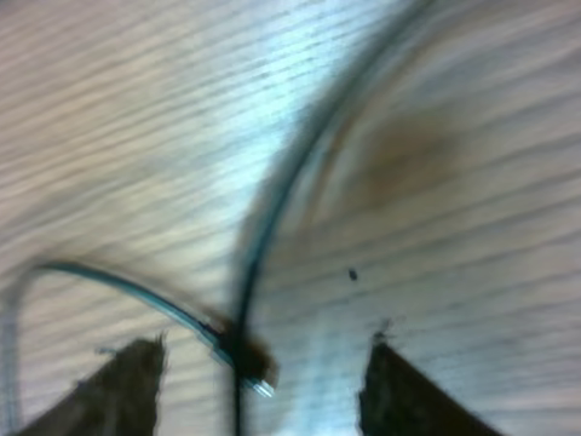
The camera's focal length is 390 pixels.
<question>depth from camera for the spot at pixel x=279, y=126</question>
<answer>13.3 centimeters</answer>
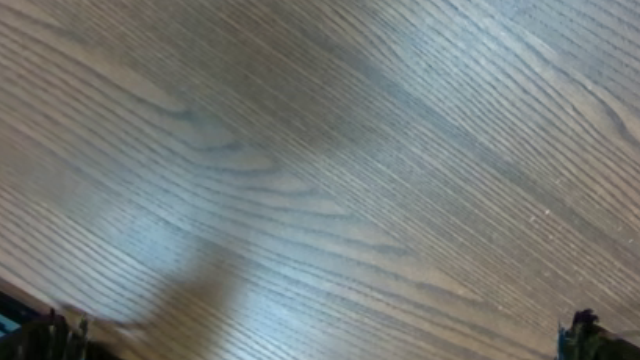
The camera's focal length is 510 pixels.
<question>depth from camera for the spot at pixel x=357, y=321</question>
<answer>38.9 centimeters</answer>
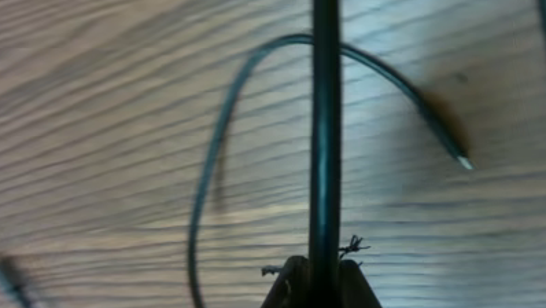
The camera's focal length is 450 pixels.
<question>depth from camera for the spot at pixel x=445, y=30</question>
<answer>19.0 centimeters</answer>
